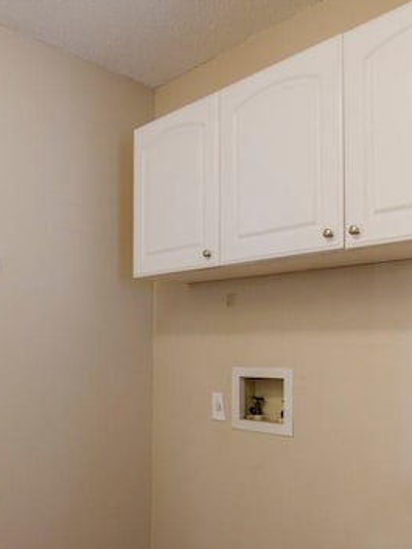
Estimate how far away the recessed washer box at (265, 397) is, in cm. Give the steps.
Endpoints: (261, 368), (261, 432)
Real span ≈ 26.2 cm
Span in pixels = 432 − 368 = 64 px
Focal length ≈ 540 px
Distance = focal length × real span / span in pixels = 540 × 26.2 / 64 = 221.1 cm
